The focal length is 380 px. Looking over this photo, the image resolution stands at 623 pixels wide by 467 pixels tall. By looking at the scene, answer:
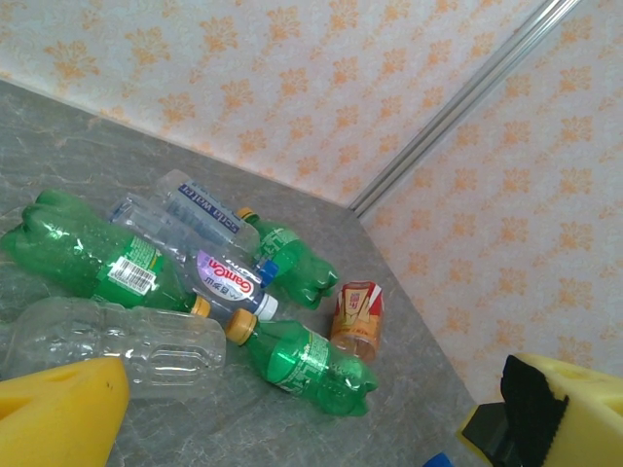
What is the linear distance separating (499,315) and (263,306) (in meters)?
0.498

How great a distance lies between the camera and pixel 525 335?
2.127ft

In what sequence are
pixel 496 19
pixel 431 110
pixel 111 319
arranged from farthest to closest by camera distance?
1. pixel 431 110
2. pixel 496 19
3. pixel 111 319

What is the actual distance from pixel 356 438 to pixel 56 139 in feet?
1.484

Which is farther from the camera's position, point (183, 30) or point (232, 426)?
point (183, 30)

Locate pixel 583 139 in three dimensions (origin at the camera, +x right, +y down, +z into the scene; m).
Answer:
(0.470, -0.161, 0.643)

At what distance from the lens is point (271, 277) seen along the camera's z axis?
1.424 ft

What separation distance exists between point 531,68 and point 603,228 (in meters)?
0.331

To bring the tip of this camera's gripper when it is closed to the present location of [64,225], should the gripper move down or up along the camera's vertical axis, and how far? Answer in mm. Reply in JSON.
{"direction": "up", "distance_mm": 41}

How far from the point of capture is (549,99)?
0.691m

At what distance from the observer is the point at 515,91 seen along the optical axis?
0.736m

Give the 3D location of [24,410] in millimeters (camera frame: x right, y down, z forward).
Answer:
(-51, 32, 68)

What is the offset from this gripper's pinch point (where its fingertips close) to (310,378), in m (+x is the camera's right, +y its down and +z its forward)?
(0.002, 0.097, 0.253)

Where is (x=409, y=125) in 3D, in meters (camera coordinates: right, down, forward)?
(0.216, -0.231, 0.806)

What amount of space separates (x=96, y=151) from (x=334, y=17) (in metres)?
0.388

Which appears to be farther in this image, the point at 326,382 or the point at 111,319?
the point at 326,382

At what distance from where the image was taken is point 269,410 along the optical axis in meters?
0.350

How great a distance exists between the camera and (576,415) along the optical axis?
6.6 centimetres

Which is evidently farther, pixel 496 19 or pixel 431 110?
pixel 431 110

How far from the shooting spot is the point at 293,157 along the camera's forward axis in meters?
0.743

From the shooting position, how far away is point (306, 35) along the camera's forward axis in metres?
0.574

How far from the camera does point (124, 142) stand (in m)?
0.488

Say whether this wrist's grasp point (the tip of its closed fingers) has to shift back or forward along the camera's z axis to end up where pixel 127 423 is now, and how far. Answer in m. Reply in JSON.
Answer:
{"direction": "forward", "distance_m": 0.171}

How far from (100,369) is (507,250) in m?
0.735

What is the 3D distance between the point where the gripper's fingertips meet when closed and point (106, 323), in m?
0.197

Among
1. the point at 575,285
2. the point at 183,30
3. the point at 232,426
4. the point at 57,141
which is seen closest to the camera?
the point at 232,426

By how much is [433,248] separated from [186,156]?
51.8 cm
